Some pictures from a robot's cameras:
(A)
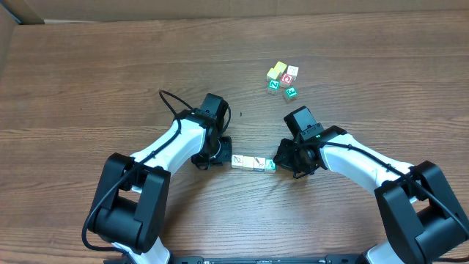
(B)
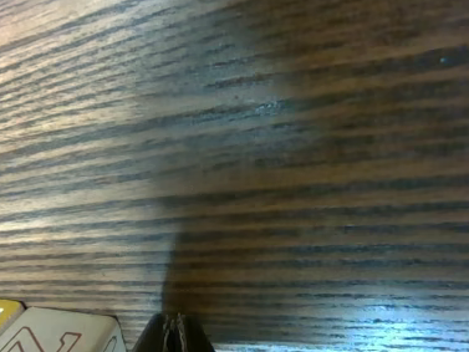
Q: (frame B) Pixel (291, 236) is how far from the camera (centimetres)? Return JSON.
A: {"estimate_cm": 8.1}
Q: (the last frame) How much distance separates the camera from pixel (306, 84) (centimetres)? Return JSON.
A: {"estimate_cm": 6.9}
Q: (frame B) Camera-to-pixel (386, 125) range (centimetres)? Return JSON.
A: {"estimate_cm": 7.0}
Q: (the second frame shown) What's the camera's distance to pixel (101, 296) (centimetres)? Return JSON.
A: {"estimate_cm": 9.9}
